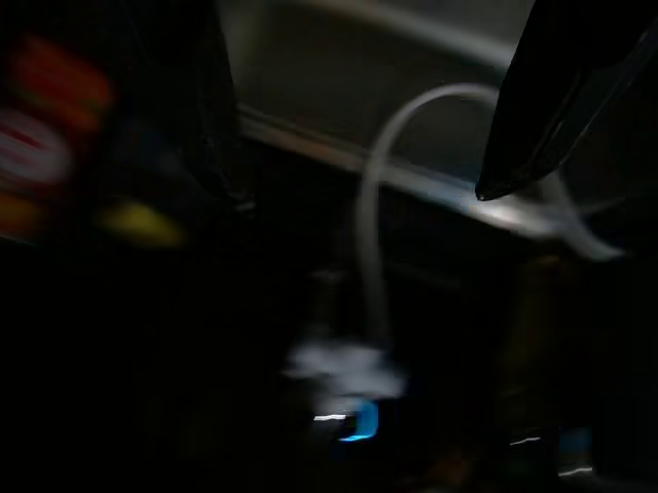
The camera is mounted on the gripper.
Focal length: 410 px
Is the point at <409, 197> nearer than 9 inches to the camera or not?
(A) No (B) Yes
A
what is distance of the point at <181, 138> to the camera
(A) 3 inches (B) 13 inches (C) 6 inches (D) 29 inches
A
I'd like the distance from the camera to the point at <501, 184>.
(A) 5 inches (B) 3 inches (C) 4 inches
C
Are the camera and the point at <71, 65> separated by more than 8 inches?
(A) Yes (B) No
A
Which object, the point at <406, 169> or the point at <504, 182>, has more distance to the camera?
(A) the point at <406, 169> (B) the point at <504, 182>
A
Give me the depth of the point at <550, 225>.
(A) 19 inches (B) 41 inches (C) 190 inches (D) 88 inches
A
